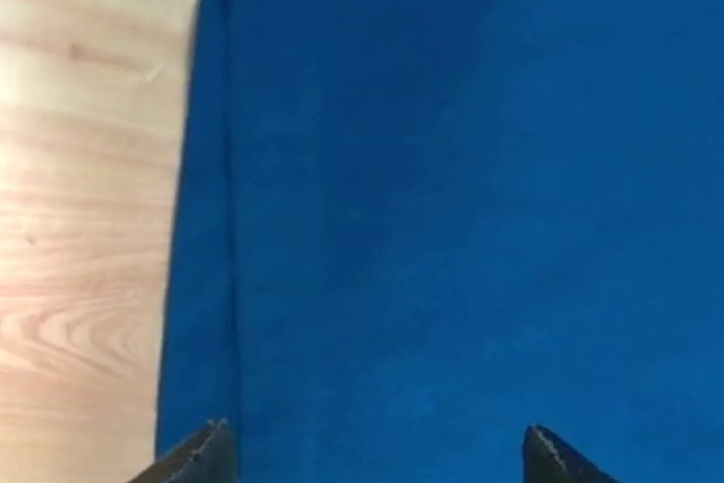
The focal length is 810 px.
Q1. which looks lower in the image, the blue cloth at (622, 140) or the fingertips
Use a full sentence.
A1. In the image, the fingertips appear lower than the blue cloth at (622, 140).

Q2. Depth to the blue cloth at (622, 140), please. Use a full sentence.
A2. The camera is separated from the blue cloth at (622, 140) by 10.8 inches.

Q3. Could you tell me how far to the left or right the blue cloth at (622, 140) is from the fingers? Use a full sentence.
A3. The arm's lateral step to align the jaws with the blue cloth at (622, 140) is 3.2 inches to the right.

